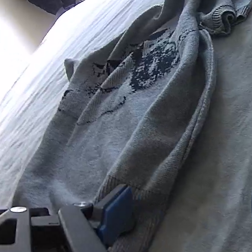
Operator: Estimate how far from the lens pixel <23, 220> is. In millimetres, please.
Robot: approximately 86 millimetres
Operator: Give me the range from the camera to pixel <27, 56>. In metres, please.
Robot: approximately 2.477 metres
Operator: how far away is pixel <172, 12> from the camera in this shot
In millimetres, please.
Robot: approximately 431 millimetres
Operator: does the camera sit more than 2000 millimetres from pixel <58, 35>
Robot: no
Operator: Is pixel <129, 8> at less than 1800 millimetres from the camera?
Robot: yes
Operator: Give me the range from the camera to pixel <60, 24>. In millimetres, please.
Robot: approximately 1766 millimetres
